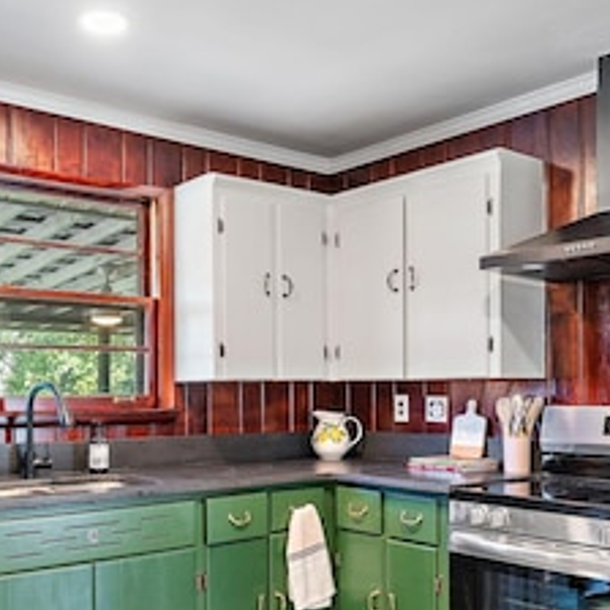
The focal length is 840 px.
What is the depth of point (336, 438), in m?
3.869
